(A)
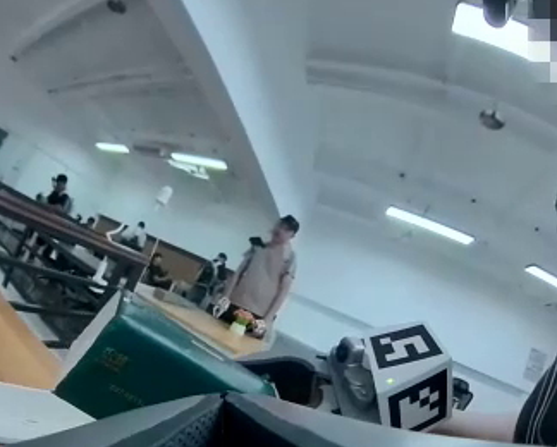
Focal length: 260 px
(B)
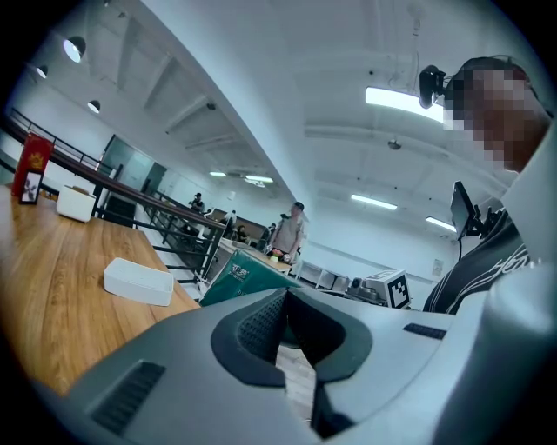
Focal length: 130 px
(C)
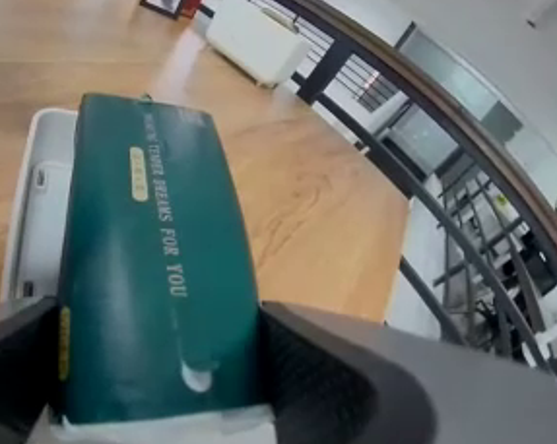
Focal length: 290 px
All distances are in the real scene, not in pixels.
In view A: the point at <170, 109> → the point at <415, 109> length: 4.03 meters
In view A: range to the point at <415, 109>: 3.12 meters
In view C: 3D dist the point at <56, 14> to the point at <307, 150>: 0.56 meters
